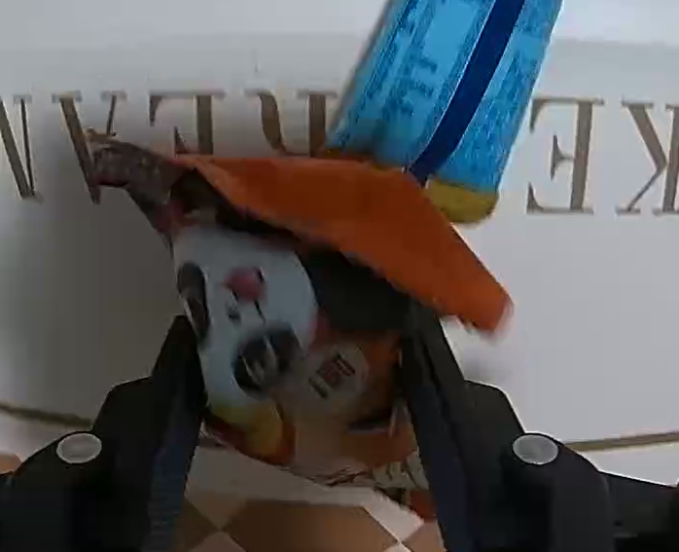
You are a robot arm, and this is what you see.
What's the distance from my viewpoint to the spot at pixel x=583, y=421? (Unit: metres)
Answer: 0.161 metres, roughly.
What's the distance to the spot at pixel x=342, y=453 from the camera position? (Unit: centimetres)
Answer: Roughly 10.4 centimetres from the viewpoint.
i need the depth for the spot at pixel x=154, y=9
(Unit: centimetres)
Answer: The depth is 12.1 centimetres.
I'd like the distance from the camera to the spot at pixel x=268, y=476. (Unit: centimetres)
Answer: It's about 17.4 centimetres away.
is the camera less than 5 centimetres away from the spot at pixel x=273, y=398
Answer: no
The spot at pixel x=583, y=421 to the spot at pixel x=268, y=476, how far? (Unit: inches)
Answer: Close to 3.7 inches.
